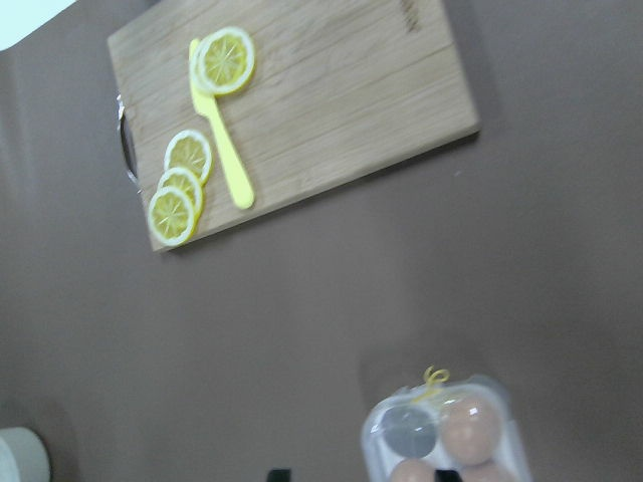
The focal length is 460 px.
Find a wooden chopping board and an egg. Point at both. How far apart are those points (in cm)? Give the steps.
Wooden chopping board: pixel (356, 89), depth ≈ 37.4 cm
Egg: pixel (469, 421), depth ≈ 30.3 cm
Difference in the image plane ≈ 24.9 cm
Depth difference = 37.4 - 30.3 = 7.1 cm
Total distance = sqrt(difference in the image plane^2 + depth difference^2) = sqrt(24.9^2 + 7.1^2) = 25.9 cm
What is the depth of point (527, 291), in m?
0.334
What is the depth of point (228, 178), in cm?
42.1
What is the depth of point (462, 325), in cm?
35.4
